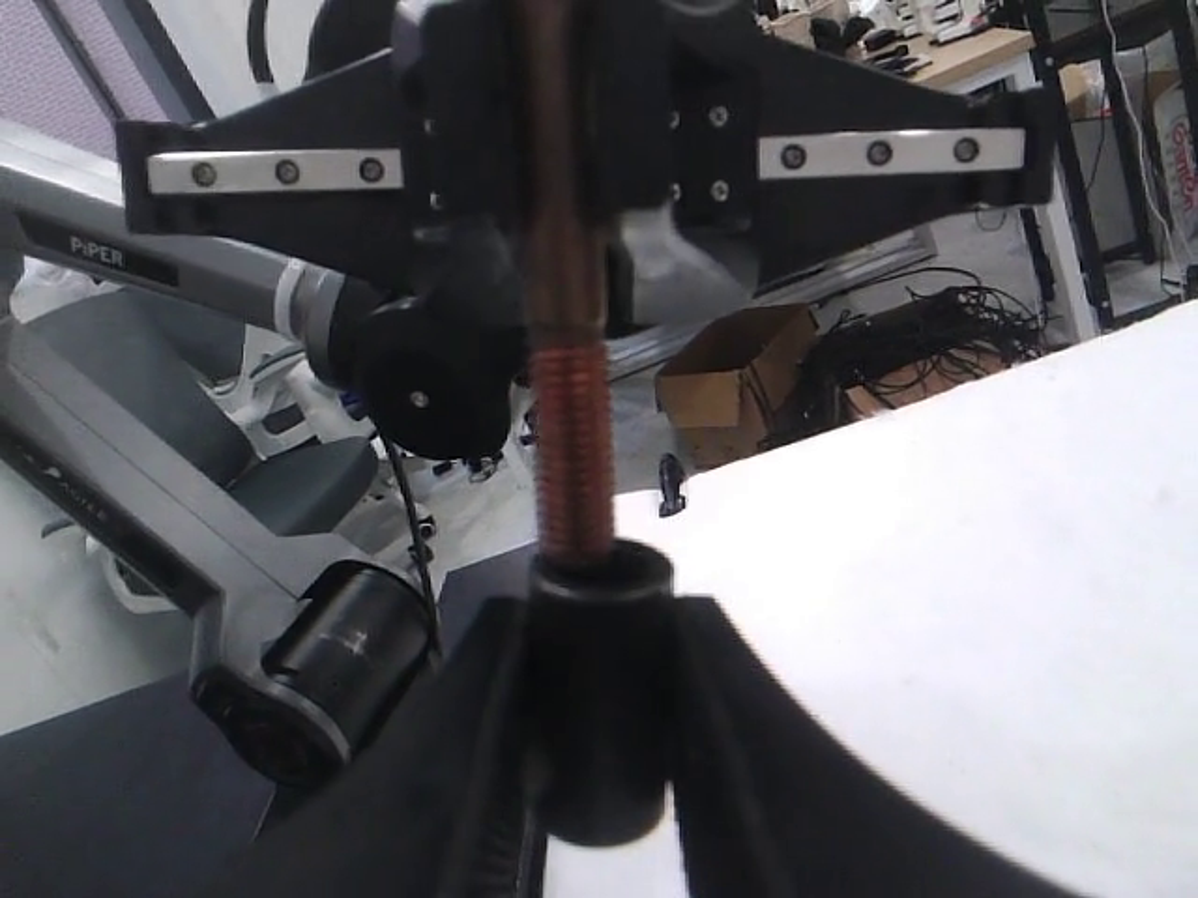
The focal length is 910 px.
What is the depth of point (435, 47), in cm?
8.9
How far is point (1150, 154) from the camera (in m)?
1.97
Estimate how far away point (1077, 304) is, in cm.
172.5
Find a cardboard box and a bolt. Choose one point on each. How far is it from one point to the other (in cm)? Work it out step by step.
Cardboard box: pixel (721, 391), depth ≈ 198.1 cm
Bolt: pixel (201, 173), depth ≈ 16.1 cm
Gap across the image ≈ 33.2 cm
Depth gap = 198.1 − 16.1 = 182.0 cm
Total distance = √(gap across the image² + depth gap²) = √(33.2² + 182.0²) = 185.0 cm
